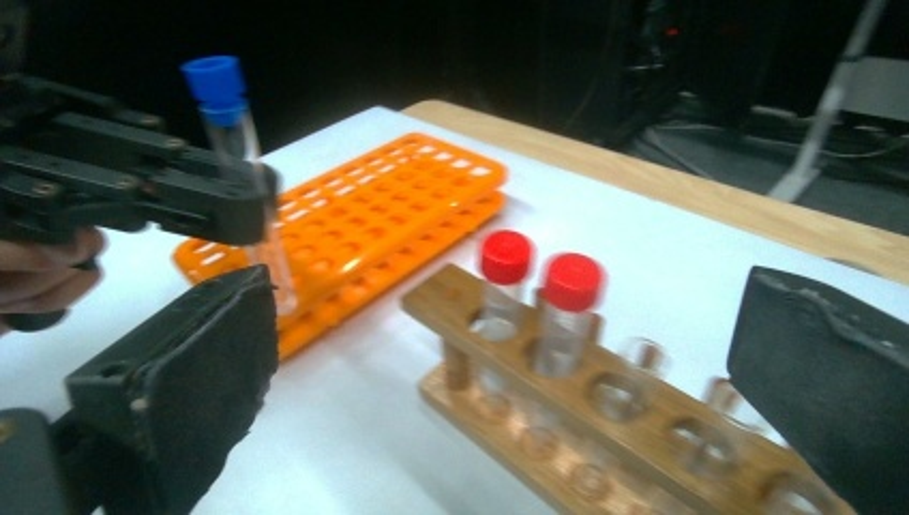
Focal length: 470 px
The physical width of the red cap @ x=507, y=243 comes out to 1.8 centimetres.
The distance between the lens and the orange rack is 35.7 centimetres.
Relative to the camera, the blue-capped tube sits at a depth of 15.8 centimetres.
